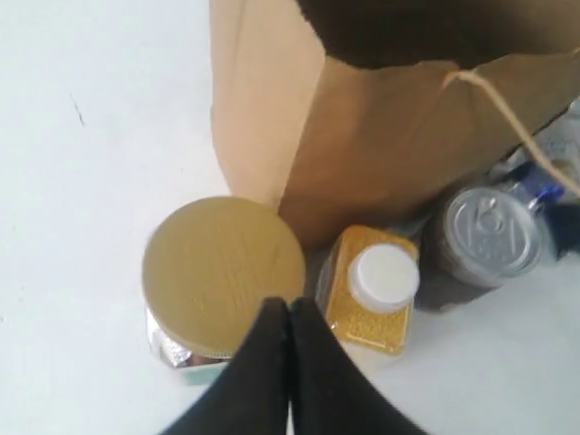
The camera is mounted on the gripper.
The spot at (61, 269) and the yellow-grain bottle located at (372, 296) differ in depth, and the closer of them is the yellow-grain bottle located at (372, 296).
The spot at (157, 9) and the spot at (393, 196) differ in depth, and the closer of them is the spot at (393, 196).
The spot at (45, 424) and the spot at (218, 328) differ in depth, and the closer of them is the spot at (218, 328).
The 3D distance between the yellow-grain bottle located at (372, 296) and the spot at (61, 269) comes to 27.8 cm.
The spot at (393, 196) and the spot at (492, 32) sit about 15.6 cm from each other.
